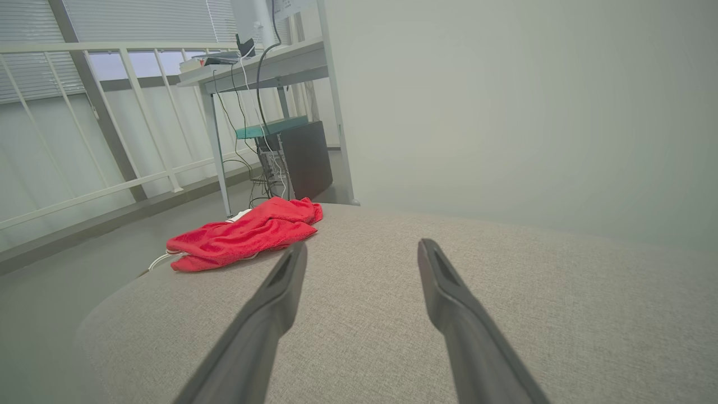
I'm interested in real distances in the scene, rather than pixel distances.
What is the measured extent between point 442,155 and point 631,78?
392 mm

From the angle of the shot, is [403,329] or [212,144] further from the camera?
[212,144]

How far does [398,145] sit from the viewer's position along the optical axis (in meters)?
0.815

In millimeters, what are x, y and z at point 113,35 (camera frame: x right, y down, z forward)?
(-1753, -1361, 1894)

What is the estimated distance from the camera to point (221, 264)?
40.8 cm

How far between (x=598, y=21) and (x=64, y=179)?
2902mm

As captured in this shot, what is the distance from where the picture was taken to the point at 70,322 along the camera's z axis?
1.205 meters

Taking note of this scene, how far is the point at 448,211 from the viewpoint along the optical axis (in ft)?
2.651

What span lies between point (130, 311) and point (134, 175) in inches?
95.05

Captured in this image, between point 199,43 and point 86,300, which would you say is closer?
point 86,300

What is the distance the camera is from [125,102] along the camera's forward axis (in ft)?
6.740

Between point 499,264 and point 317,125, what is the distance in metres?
1.828

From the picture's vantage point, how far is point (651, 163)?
20.02 inches

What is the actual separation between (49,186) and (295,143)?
179.7cm

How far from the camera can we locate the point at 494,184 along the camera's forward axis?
0.702 meters

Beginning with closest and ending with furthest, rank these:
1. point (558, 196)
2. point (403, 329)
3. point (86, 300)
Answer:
1. point (403, 329)
2. point (558, 196)
3. point (86, 300)

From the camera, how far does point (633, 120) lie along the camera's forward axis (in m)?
0.500

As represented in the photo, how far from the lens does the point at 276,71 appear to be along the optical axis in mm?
1068

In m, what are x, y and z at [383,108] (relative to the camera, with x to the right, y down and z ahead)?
(0.074, -0.334, 0.793)

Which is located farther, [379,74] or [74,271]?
[74,271]

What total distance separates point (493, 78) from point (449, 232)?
1.370 ft

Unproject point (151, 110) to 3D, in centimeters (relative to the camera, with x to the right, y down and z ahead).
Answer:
(-165.0, -91.4, 217.7)

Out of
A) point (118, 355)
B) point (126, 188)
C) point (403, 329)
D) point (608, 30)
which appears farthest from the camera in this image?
point (126, 188)
